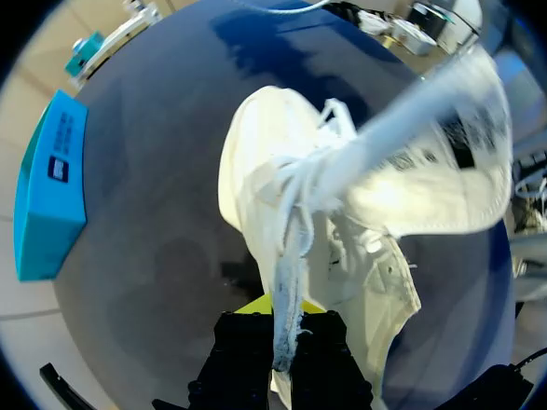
Question: Check the photo: how much farther is pixel (151, 257) than pixel (423, 236) (cm)? Tell me briefly.
Answer: Estimated 3.1 centimeters.

Question: which is deeper pixel (424, 263) or pixel (195, 135)
Answer in a sentence.
Answer: Pixel (195, 135) lies farther out.

Question: When you look at this photo, can you tell me which of the two, pixel (171, 65) or pixel (419, 343), is positioned farther away from the camera that took it? Answer in a sentence.
Answer: I think pixel (171, 65).

